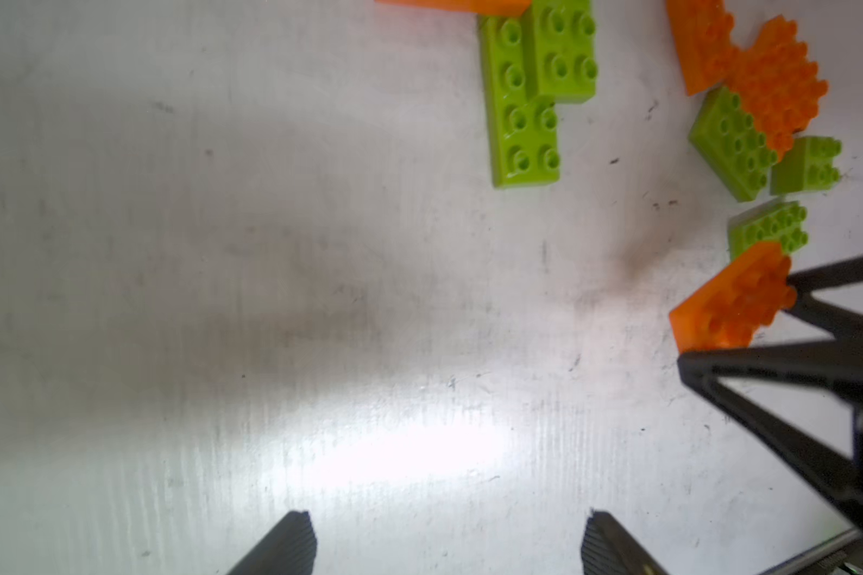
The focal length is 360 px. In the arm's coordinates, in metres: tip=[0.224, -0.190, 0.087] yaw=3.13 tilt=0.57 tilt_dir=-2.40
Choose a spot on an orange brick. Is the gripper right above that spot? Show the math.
Orange brick: pixel (735, 304)
Spot straight below the gripper: (378, 430)
Gap right in the picture ≈ 0.163 m
Gap up in the picture ≈ 0.052 m
Picture right, in the arm's axes = (cos(yaw), sin(yaw)) = (cos(3.13), sin(3.13)) = (-1.000, 0.012)
Picture up, in the arm's axes = (-sin(yaw), cos(yaw)) = (-0.012, -1.000)
Move = gap right × picture right + gap up × picture up = 0.163 × (-1.000, 0.012) + 0.052 × (-0.012, -1.000) = (-0.164, -0.050) m
New position = tip + move = (0.224, -0.190) + (-0.164, -0.050) = (0.060, -0.240) m
Length of the move = √((-0.164)² + (-0.050)²) = 0.171 m
Lined up (within 0.02 m)? 0.171 ≥ 0.02, so no
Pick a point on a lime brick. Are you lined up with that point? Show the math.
Lime brick: pixel (522, 120)
Spot straight below the gripper: (378, 430)
Gap right in the picture ≈ 0.062 m
Gap up in the picture ≈ 0.128 m
Picture right, in the arm's axes = (cos(yaw), sin(yaw)) = (cos(3.13), sin(3.13)) = (-1.000, 0.012)
Picture up, in the arm's axes = (-sin(yaw), cos(yaw)) = (-0.012, -1.000)
Move = gap right × picture right + gap up × picture up = 0.062 × (-1.000, 0.012) + 0.128 × (-0.012, -1.000) = (-0.064, -0.127) m
New position = tip + move = (0.224, -0.190) + (-0.064, -0.127) = (0.160, -0.317) m
Length of the move = √((-0.064)² + (-0.127)²) = 0.142 m
Lined up (within 0.02 m)? 0.142 ≥ 0.02, so no
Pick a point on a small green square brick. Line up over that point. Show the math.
Small green square brick: pixel (728, 141)
Spot straight below the gripper: (378, 430)
Gap right in the picture ≈ 0.204 m
Gap up in the picture ≈ 0.139 m
Picture right, in the arm's axes = (cos(yaw), sin(yaw)) = (cos(3.13), sin(3.13)) = (-1.000, 0.012)
Picture up, in the arm's axes = (-sin(yaw), cos(yaw)) = (-0.012, -1.000)
Move = gap right × picture right + gap up × picture up = 0.204 × (-1.000, 0.012) + 0.139 × (-0.012, -1.000) = (-0.206, -0.137) m
New position = tip + move = (0.224, -0.190) + (-0.206, -0.137) = (0.018, -0.327) m
Length of the move = √((-0.206)² + (-0.137)²) = 0.247 m
Already lined up (within 0.02 m)? 0.247 ≥ 0.02, so no
